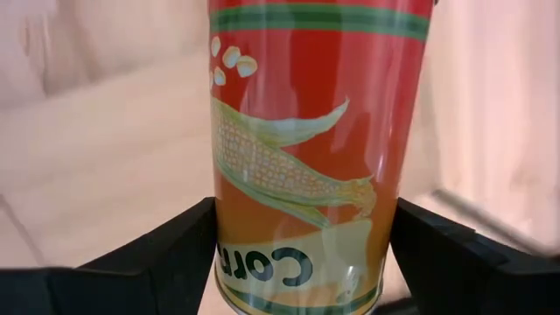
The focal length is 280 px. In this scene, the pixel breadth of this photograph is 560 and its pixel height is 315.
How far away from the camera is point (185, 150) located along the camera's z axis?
0.858 feet

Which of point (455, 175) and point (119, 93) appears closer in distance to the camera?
point (119, 93)

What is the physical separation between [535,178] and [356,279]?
0.40m

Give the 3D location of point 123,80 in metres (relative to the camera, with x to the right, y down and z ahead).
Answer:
(-0.130, -0.067, 0.239)

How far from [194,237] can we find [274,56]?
5.4cm

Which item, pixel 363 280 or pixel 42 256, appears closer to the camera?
pixel 363 280

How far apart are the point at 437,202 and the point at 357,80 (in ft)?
1.12

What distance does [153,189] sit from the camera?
0.27m

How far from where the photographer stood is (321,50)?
62 mm

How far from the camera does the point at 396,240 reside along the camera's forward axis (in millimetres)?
96

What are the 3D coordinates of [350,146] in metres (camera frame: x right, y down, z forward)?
(0.018, -0.003, 0.069)

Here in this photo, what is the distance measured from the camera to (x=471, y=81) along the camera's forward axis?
1.013 feet

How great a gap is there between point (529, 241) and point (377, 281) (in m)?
0.42

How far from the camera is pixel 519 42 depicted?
0.30 m

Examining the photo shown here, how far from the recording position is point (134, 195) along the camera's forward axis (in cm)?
27.0

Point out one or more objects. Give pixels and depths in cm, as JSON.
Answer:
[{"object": "red corn can", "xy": [311, 149], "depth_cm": 6.9}]

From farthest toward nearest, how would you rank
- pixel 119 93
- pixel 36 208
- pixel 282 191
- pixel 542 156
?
pixel 542 156, pixel 36 208, pixel 119 93, pixel 282 191

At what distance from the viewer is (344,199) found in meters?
0.07
